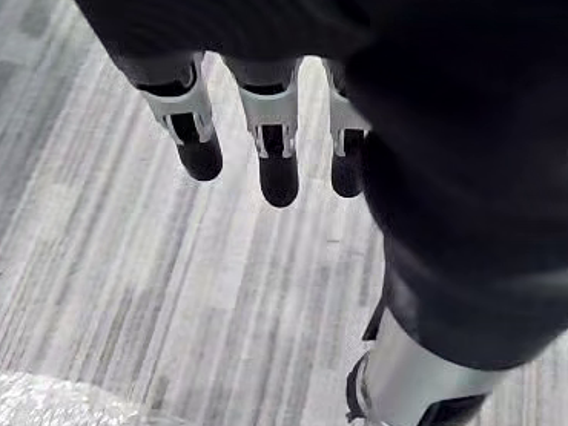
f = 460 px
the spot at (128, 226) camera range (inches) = 26.4
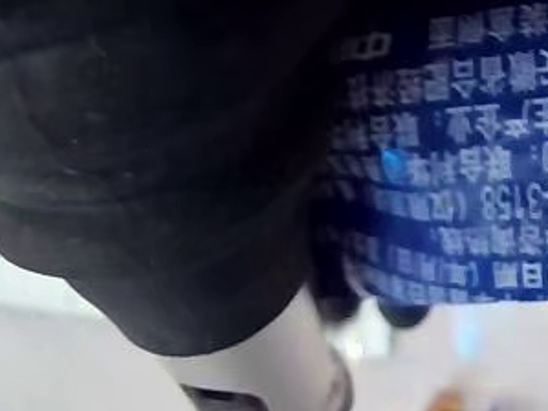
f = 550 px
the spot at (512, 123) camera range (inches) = 2.8
